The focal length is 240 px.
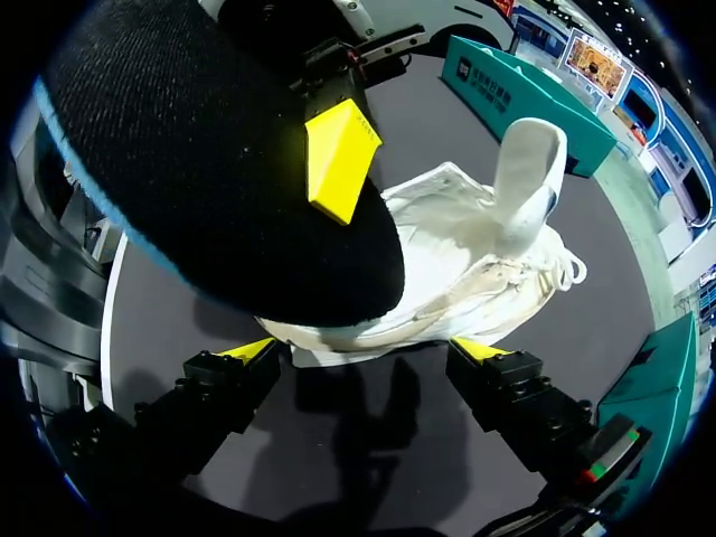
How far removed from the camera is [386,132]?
0.321 m

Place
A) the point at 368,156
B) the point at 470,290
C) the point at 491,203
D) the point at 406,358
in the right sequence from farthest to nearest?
the point at 406,358 → the point at 491,203 → the point at 470,290 → the point at 368,156

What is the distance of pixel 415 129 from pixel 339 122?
32.0 cm

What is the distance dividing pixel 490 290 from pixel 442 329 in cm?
3.5

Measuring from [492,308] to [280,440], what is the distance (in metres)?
0.194

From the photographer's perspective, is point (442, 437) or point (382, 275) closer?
point (382, 275)

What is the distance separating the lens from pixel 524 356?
0.216 ft

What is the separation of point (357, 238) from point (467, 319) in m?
0.089

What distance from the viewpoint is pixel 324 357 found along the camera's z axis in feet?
0.566

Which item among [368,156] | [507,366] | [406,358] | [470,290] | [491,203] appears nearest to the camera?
[507,366]

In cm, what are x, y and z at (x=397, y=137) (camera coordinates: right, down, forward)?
(5.5, -17.9, 31.6)

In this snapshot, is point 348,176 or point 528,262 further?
point 528,262

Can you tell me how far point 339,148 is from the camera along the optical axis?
71 millimetres

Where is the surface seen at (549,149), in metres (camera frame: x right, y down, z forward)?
(0.086, -0.049, 0.073)

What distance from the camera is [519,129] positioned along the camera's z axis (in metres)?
0.085

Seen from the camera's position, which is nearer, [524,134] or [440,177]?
[524,134]

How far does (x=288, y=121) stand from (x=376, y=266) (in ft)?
0.212

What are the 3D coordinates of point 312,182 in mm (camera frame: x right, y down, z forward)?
(-15, -23, 69)

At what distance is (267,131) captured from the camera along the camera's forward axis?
60 millimetres

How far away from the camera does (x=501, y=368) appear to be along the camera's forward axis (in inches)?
2.41

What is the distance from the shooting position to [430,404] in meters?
0.164

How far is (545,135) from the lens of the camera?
0.072m
